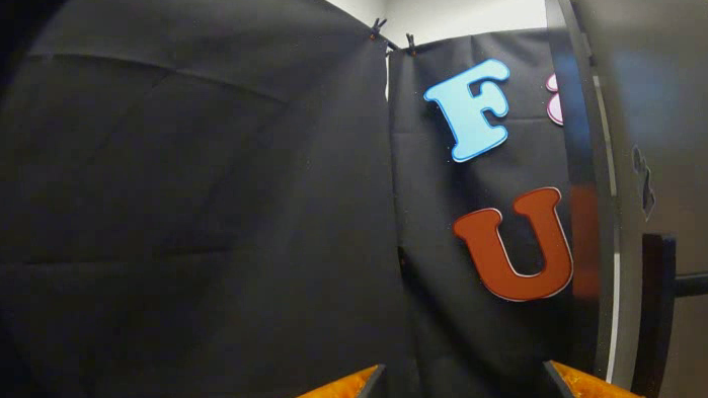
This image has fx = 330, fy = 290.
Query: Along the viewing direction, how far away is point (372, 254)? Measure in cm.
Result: 88.1 cm
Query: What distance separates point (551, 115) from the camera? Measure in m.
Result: 0.779 m
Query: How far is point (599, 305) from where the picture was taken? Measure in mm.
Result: 242 mm
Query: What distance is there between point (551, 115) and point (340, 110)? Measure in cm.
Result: 58.8 cm
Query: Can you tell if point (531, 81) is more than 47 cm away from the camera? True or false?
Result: True
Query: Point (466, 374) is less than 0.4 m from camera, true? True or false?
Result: False
